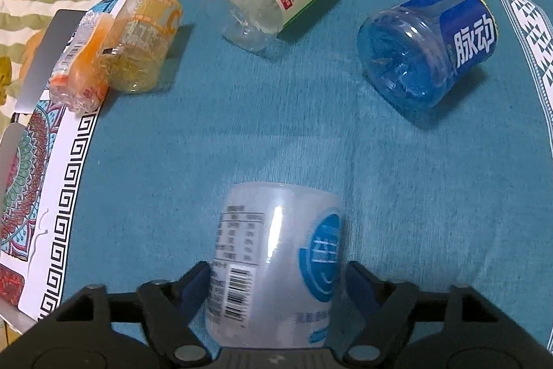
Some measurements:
Down or up in the picture: which way must the teal cloth at (449, 194) go to end up at the white cup?
Down.

To put the white cup where the teal cloth at (449, 194) is, should it go right or left in the photo?
Right.

To reach the blue label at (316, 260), which way would the teal cloth at (449, 194) need to slide across the image, right or left?
Left.

